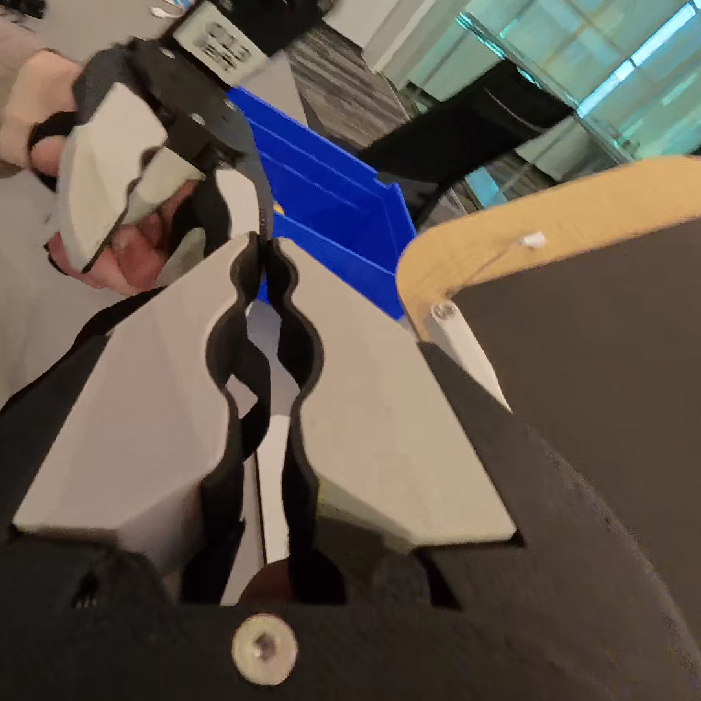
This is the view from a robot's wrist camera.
Compare the point at (x=96, y=282) with the point at (x=296, y=577): which one is closer to the camera?
A: the point at (x=296, y=577)
B: the point at (x=96, y=282)
Answer:
B: the point at (x=96, y=282)
Distance of the strap at (x=248, y=382) relative to the point at (x=617, y=348)?
A: 9.3 cm
B: 42.9 cm
C: 92.3 cm
D: 20.0 cm
Answer:
D: 20.0 cm
Work out how far the point at (x=556, y=338) is from the camera's viewpoint.
A: 31.5 cm
B: 59.1 cm
Answer:
A: 31.5 cm
How much distance separates the camera from the strap at (x=248, y=382)?
A: 28.5 cm
B: 18.3 cm
Answer:
A: 28.5 cm
Tell me: the point at (x=243, y=322) or the point at (x=617, y=348), which is nearer the camera?
A: the point at (x=243, y=322)
B: the point at (x=617, y=348)
Answer:
A: the point at (x=243, y=322)
I want to know how far the point at (x=268, y=137) is from the camera.
A: 21.0 cm
B: 56.6 cm
C: 34.5 cm
Answer:
B: 56.6 cm
